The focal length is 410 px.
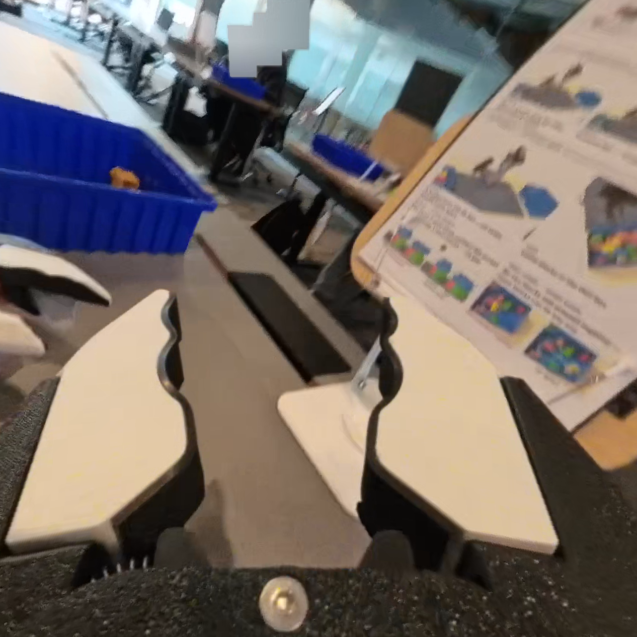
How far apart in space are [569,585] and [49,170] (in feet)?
2.69

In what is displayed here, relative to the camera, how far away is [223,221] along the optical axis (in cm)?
85.3

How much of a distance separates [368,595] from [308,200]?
482.6 centimetres

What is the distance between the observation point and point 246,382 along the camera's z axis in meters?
0.48

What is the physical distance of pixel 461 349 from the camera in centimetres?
10.1

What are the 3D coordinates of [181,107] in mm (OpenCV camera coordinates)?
(-1415, -2125, 4005)

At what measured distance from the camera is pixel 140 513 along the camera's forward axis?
0.198 feet

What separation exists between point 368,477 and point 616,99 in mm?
487

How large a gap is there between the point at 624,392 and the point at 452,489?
364 mm

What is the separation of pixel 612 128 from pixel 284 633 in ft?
1.63

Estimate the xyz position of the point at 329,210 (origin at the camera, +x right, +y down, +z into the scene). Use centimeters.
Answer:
(4.9, -75.2, 285.1)

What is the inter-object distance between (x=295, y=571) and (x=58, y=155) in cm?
79.7

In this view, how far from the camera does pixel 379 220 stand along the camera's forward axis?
0.51 m

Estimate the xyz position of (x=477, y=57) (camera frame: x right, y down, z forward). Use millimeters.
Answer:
(1459, -2466, 4022)

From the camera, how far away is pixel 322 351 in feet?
2.06

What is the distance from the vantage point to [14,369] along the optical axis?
1.106 ft

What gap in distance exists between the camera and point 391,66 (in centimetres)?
458.7

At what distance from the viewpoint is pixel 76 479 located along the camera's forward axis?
6.3 cm
